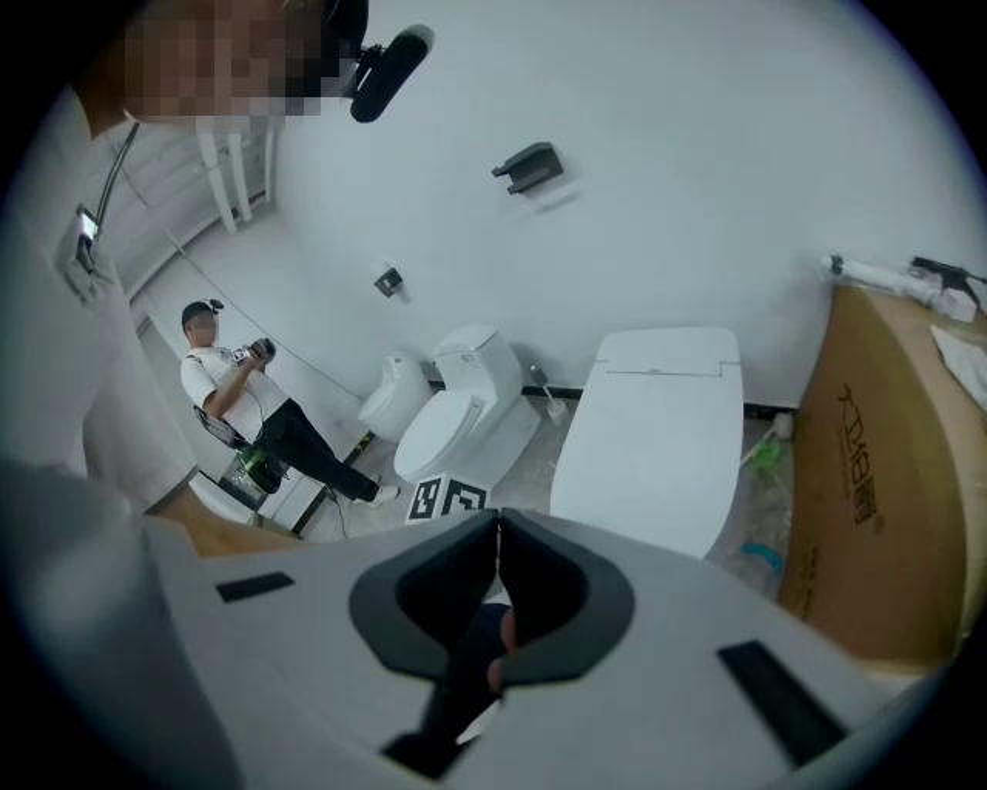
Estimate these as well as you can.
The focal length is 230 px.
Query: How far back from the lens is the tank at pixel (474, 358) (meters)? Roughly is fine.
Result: approx. 0.97 m
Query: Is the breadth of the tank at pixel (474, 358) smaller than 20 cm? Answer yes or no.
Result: no
